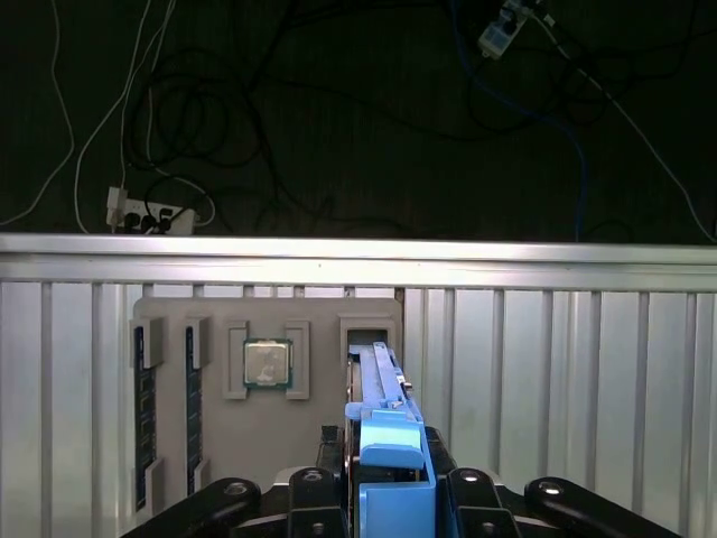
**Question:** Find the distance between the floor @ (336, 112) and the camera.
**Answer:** Around 46.0 in

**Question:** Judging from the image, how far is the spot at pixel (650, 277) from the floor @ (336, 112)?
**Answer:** Around 38.1 in

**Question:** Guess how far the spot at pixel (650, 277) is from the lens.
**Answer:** Around 14.0 in

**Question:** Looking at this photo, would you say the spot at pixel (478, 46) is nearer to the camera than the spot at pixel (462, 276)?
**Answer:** No

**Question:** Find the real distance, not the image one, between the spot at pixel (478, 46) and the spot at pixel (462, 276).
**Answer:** Around 41.2 in

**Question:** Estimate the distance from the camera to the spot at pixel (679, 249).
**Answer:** Around 13.9 in

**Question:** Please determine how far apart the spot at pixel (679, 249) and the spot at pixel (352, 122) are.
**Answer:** Around 37.2 in

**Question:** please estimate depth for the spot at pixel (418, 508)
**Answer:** Around 4.6 in

